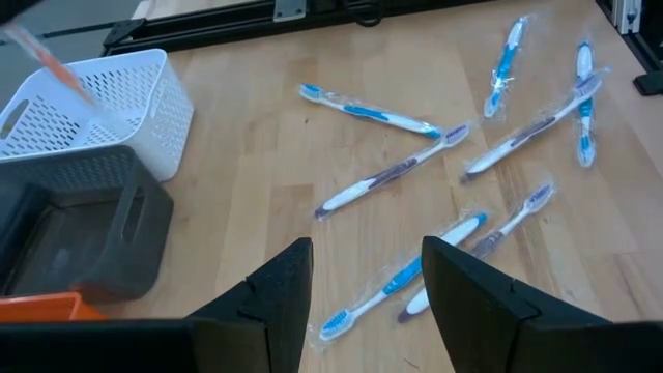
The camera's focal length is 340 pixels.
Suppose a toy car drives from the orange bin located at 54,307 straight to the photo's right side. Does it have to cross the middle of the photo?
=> Yes
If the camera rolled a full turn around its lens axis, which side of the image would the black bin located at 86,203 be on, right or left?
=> Left
